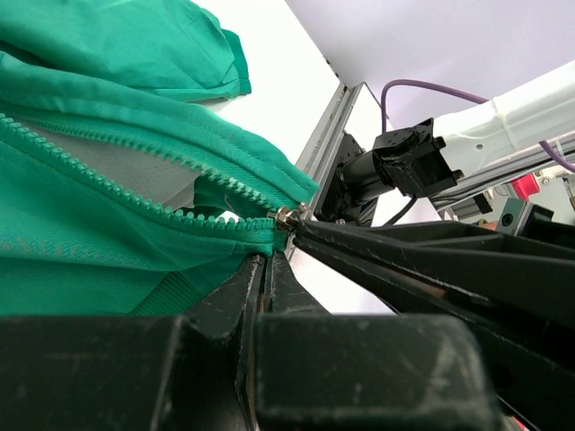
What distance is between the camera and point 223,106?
0.38 m

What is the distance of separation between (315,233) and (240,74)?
0.30 m

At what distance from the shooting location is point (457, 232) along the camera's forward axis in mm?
153

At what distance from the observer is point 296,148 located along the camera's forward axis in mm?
459

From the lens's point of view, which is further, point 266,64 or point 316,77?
point 316,77

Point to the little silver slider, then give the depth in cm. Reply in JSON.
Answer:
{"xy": [286, 215], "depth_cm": 13.8}

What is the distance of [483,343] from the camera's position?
0.10 m

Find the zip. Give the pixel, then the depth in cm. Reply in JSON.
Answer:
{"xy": [135, 202], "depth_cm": 13.3}

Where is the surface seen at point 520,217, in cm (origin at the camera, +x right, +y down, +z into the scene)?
(10.2, 0.0, 14.8)

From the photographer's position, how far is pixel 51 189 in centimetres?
13.9

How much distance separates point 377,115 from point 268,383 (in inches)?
29.39

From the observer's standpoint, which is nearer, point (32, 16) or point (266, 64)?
point (32, 16)

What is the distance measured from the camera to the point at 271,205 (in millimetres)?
143

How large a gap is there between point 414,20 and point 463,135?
340mm

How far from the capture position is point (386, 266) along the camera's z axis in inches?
4.73

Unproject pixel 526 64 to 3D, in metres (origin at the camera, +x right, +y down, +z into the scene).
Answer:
(0.415, -0.261, 0.588)

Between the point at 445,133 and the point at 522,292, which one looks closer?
the point at 522,292

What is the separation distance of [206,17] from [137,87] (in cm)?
13.1

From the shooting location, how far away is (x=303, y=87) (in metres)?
0.53
